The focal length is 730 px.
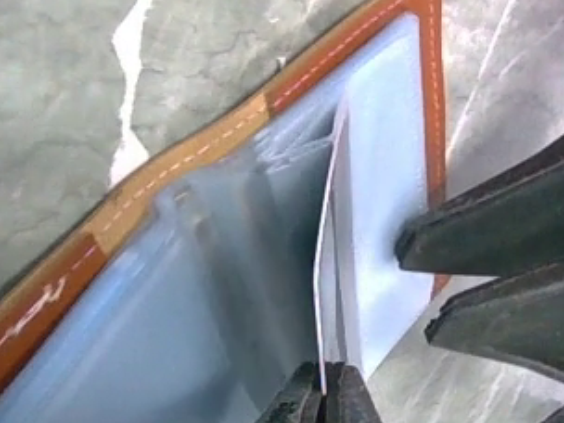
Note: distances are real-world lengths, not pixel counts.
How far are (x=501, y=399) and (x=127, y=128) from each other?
0.817ft

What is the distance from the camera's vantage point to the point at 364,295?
18.5 centimetres

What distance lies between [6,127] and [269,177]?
0.178ft

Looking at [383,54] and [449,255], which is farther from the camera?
[449,255]

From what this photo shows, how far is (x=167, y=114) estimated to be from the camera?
134mm

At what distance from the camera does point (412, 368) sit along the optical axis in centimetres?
23.8

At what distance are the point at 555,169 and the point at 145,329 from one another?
0.108m

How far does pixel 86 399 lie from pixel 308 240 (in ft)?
0.197

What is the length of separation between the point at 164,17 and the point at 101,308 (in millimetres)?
50

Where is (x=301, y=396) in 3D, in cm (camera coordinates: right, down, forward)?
(0.3, 3.0, 11.7)

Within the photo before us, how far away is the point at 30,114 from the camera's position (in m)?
0.115

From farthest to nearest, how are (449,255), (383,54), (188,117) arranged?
(449,255)
(383,54)
(188,117)

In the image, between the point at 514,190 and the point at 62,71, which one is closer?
the point at 62,71

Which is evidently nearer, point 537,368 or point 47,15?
point 47,15

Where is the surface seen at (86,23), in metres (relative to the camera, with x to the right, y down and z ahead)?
(-0.029, -0.028, 0.118)

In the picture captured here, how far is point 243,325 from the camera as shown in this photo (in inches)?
6.25

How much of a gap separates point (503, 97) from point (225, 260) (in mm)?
128

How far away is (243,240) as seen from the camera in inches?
5.95

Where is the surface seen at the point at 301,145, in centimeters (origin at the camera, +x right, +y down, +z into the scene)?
(0.4, -1.3, 15.4)

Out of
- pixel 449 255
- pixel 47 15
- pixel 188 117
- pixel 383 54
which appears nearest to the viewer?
pixel 47 15

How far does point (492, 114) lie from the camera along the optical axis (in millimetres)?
232

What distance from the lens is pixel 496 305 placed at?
6.33 inches

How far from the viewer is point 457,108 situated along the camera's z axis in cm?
21.3
